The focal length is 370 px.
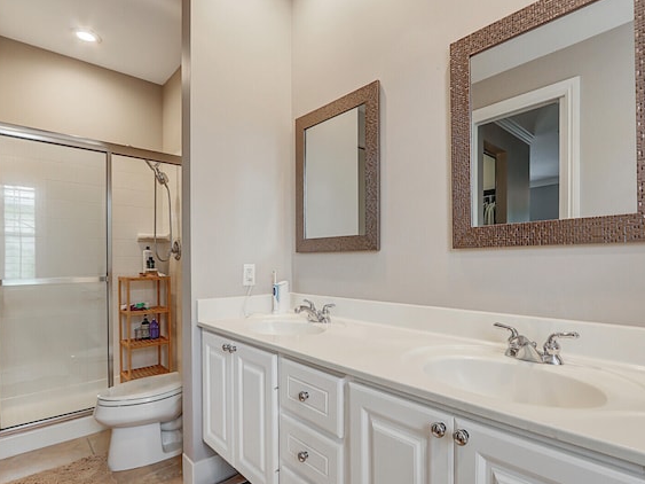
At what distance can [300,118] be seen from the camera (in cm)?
208

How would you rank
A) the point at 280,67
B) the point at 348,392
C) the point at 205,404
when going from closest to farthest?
the point at 348,392, the point at 205,404, the point at 280,67

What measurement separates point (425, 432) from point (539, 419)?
263 millimetres

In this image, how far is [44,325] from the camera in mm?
2672

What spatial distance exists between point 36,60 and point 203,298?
255 centimetres

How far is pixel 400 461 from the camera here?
34.3 inches

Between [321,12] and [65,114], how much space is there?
228 centimetres

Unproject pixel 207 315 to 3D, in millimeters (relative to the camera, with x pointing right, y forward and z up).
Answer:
(-547, 1795, -355)

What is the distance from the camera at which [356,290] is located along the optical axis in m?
1.75

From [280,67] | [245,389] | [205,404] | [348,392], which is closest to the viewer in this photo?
[348,392]

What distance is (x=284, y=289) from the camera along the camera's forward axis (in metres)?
2.00

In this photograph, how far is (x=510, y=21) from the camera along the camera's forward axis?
122 centimetres

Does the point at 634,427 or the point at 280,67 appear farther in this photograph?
the point at 280,67

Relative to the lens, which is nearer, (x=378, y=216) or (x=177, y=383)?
(x=378, y=216)

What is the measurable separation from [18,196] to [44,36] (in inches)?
47.5

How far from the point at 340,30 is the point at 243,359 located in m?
1.62

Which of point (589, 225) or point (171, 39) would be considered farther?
point (171, 39)

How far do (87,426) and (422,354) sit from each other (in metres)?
2.38

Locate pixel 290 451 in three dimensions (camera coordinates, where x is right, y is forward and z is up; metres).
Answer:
(-0.11, 1.25, -0.70)

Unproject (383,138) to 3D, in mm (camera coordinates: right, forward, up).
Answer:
(272, 1638, 461)

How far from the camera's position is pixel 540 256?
115cm

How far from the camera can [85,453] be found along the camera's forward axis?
2.17 meters

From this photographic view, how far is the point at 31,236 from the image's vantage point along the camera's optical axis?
2562mm
